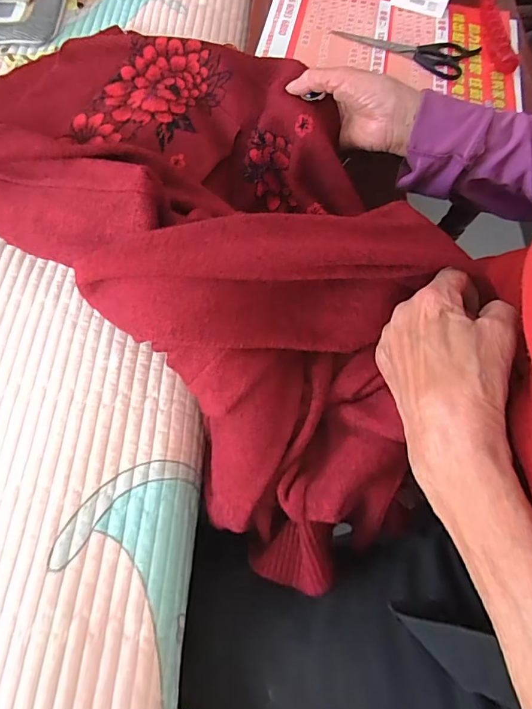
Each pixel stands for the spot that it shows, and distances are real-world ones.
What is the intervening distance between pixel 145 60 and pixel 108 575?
0.429m

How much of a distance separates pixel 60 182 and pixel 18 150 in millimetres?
64

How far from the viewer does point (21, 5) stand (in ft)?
1.390

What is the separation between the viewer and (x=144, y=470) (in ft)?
1.177

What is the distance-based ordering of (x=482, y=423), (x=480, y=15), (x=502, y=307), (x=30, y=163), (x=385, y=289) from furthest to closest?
(x=480, y=15) → (x=30, y=163) → (x=385, y=289) → (x=502, y=307) → (x=482, y=423)

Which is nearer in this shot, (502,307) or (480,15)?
(502,307)

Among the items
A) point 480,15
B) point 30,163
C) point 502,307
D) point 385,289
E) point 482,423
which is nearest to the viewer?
point 482,423

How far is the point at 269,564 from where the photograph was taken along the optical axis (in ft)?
1.245

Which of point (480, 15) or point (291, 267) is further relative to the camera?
point (480, 15)

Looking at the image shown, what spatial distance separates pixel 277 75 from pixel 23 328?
33.4cm

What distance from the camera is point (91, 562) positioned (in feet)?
1.133

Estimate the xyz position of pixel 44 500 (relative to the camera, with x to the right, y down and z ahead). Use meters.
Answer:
(-0.150, 0.086, 0.347)

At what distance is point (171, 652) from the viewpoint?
1.160ft

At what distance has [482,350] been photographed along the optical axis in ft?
0.826

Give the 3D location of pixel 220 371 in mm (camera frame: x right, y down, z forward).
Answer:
(-30, 3, 308)

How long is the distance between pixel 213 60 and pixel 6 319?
29.6 cm

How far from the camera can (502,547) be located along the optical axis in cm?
23.7

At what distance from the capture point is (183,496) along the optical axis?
37.1cm

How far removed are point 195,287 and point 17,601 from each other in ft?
0.718

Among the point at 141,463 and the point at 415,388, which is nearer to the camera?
the point at 415,388

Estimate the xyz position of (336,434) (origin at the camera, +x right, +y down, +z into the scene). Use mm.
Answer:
(49, 45, 348)

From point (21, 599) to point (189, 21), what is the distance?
0.534 metres

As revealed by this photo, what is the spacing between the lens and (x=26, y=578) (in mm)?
338
